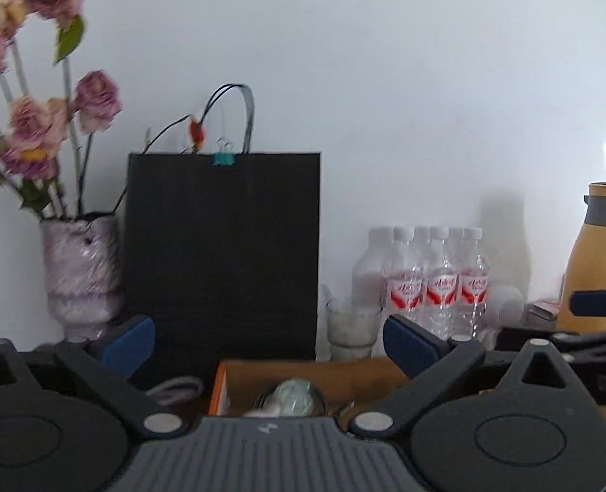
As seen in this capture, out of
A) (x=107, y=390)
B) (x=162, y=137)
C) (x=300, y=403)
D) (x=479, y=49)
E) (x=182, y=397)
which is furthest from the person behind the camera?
(x=479, y=49)

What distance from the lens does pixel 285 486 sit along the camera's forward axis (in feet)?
0.152

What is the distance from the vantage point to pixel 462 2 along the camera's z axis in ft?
1.688

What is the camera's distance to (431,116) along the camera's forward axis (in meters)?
0.547

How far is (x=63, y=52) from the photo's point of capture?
0.253 metres

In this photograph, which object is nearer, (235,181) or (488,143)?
(235,181)

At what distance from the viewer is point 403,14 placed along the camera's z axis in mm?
513

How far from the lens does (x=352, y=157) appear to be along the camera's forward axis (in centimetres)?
54.7

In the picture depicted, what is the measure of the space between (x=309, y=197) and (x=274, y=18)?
0.318 meters

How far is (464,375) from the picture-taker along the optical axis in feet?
0.263

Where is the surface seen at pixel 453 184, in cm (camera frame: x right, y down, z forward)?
(25.6, -10.0, 56.8)

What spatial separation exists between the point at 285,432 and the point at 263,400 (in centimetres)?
36.4

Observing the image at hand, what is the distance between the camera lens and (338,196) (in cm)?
55.5

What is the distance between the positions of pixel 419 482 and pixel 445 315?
1.794ft

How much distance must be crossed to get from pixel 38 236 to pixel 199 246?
0.347 meters

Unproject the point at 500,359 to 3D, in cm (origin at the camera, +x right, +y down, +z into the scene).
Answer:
(5.6, 3.2, 8.6)

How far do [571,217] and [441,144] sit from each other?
36.1 centimetres

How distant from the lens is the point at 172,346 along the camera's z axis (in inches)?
17.70

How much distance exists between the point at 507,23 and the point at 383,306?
599 millimetres

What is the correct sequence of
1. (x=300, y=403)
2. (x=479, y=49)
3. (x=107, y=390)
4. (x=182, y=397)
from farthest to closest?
(x=479, y=49), (x=182, y=397), (x=300, y=403), (x=107, y=390)

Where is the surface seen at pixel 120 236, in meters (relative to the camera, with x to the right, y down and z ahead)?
(-0.267, -0.012, 0.481)

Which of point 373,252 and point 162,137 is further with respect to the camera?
point 373,252

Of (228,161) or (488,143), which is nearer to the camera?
(228,161)
